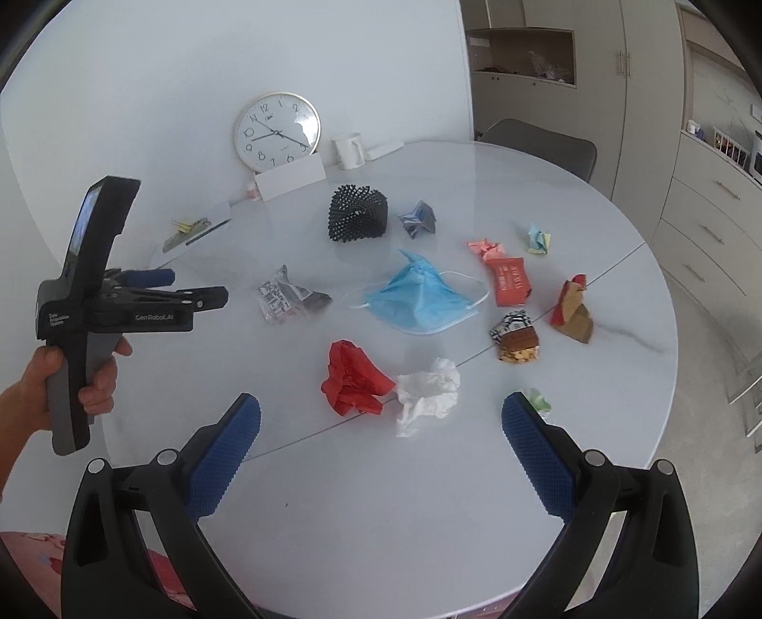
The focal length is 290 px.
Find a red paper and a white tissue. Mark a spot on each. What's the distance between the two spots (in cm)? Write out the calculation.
Red paper: pixel (353, 383), depth: about 29.4 cm
White tissue: pixel (424, 394), depth: about 27.1 cm
Difference across the image: about 7.0 cm
Depth difference = 29.4 - 27.1 = 2.3 cm
Total distance = sqrt(difference across the image^2 + depth difference^2) = sqrt(7.0^2 + 2.3^2) = 7.4 cm
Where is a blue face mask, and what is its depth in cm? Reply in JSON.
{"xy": [416, 302], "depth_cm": 32.7}
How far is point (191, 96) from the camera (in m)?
0.524
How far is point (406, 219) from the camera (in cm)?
48.6
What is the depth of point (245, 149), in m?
0.690
